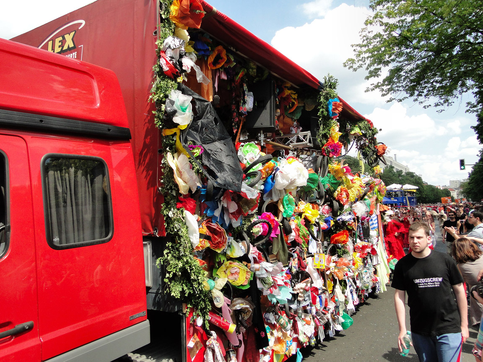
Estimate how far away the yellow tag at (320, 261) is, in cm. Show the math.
Edge pixels: (319, 253), (319, 268)
Actual size ≈ 22.4 cm
Apparent size = 268 - 253 = 15 px
Focal length ≈ 330 px
Distance from the camera = focal length × actual size / apparent size = 330 × 22.4 / 15 = 492.8 cm
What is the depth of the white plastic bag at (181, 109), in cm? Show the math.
Edge pixels: (179, 90), (181, 125)
Actual size ≈ 28.1 cm
Apparent size = √((181 - 179)² + (125 - 90)²) = 35 px
Distance from the camera = focal length × actual size / apparent size = 330 × 28.1 / 35 = 264.9 cm
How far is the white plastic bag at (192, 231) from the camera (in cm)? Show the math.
Edge pixels: (187, 210), (195, 247)
Actual size ≈ 31.1 cm
Apparent size = √((195 - 187)² + (247 - 210)²) = 38 px
Distance from the camera = focal length × actual size / apparent size = 330 × 31.1 / 38 = 270.1 cm
